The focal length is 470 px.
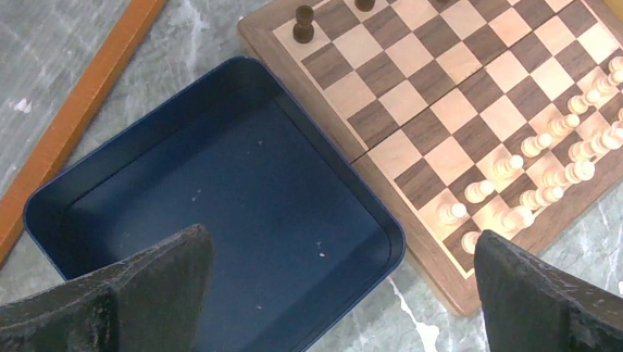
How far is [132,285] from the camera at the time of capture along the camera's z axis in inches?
3.99

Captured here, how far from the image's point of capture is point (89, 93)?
0.36 metres

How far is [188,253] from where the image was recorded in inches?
5.20

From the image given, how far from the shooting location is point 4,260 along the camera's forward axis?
0.35 metres

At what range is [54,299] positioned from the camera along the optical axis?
0.09 m

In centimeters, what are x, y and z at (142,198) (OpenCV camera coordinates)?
(-12.5, 1.7, 36.5)

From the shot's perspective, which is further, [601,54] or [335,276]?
[601,54]

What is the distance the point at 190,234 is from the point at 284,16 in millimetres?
282

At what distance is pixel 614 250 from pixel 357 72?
26.9 centimetres

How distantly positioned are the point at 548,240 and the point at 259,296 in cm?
22.9

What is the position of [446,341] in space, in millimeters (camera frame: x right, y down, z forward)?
(105, 129, 356)

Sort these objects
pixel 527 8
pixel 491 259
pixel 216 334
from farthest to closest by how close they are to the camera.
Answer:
1. pixel 527 8
2. pixel 216 334
3. pixel 491 259

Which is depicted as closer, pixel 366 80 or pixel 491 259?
pixel 491 259

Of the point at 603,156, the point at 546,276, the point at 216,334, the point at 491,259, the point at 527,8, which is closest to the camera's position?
the point at 546,276

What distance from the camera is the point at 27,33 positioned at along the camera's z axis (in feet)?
1.28

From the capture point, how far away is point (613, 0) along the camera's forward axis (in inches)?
15.80

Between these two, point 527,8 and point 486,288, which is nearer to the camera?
point 486,288

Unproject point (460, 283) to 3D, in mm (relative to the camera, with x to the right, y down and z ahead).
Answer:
(112, 80, 341)

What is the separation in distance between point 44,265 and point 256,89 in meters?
0.20

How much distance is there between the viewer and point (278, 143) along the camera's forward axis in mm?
379

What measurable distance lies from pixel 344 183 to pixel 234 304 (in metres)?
0.12

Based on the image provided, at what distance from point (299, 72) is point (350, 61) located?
0.04 metres

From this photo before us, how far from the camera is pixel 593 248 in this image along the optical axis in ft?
1.24
